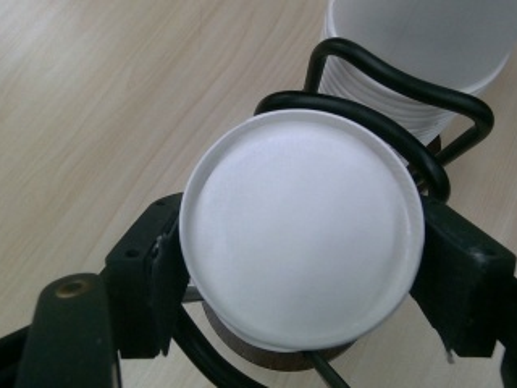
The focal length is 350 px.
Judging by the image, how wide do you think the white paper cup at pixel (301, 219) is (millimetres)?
54 mm
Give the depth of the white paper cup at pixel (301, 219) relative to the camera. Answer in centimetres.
8.0 cm
